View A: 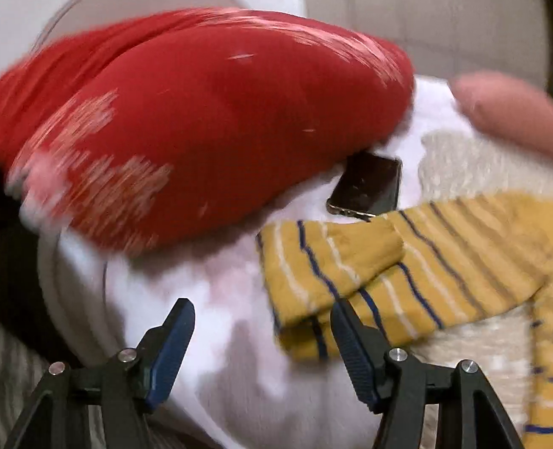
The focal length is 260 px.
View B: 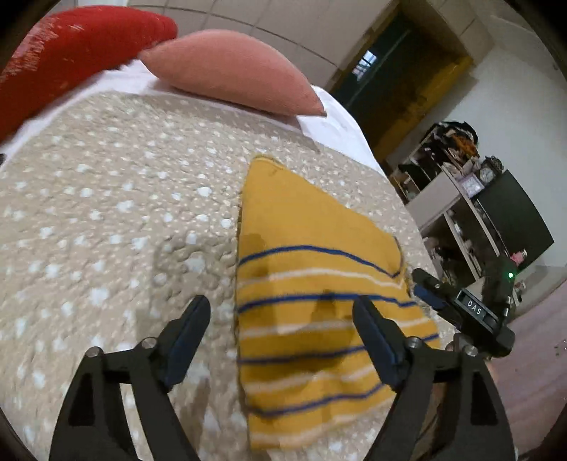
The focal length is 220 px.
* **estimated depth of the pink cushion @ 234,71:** 32.7 cm
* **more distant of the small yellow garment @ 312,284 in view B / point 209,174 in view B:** Point 209,174 in view B
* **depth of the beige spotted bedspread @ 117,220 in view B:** 16.8 cm
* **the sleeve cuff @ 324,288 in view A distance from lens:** 15.7 cm
